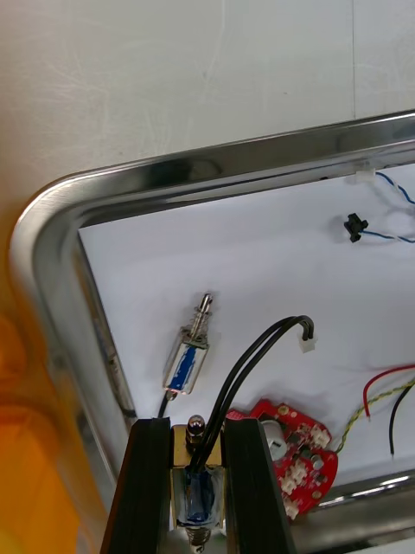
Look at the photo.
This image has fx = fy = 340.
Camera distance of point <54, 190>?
It's 12.5 cm away.

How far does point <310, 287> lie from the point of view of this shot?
Estimated at 18.2 cm.

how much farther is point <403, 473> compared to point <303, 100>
Point <403, 473> is farther by 8.4 cm.

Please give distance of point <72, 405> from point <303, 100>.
Looks like 17.5 cm.

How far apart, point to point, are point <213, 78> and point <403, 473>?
The distance is about 28.2 cm.

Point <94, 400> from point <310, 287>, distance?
Best guess: 12.4 cm.

